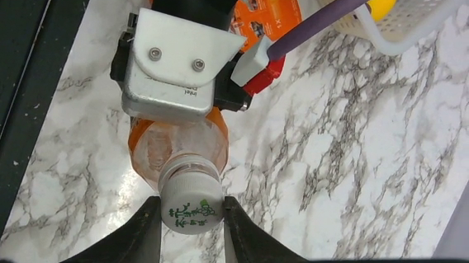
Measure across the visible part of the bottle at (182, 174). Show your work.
Real span ~ 5.5 cm
Opposite edges: (176, 124), (191, 234)
Span in pixels = sqrt((191 - 176)**2 + (234 - 124)**2) = 111 px
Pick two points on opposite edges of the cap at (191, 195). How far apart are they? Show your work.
Real span ~ 2.9 cm
Opposite edges: (191, 171), (191, 233)
Span in pixels = 233 - 171 = 62 px
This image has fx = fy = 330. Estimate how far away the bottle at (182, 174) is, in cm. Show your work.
Distance = focal length * real span / span in pixels = 330 * 5.5 / 111 = 16.4 cm
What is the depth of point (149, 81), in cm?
14.5
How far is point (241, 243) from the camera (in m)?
0.089
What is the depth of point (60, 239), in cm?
40.3
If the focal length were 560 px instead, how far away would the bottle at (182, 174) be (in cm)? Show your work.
Distance = focal length * real span / span in pixels = 560 * 5.5 / 111 = 27.7 cm
